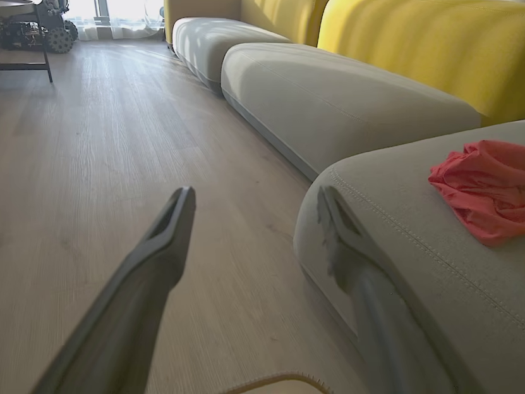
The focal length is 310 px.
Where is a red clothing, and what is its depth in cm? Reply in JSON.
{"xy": [484, 178], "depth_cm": 43.5}
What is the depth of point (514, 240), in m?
0.403
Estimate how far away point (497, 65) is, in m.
0.975
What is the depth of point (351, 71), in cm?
118.2
